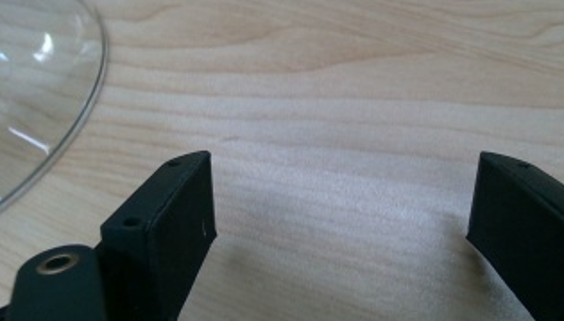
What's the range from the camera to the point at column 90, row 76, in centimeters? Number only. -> 15.5
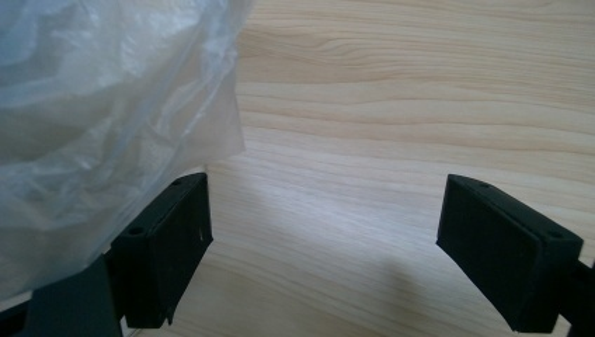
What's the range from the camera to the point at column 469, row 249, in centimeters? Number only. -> 8.4
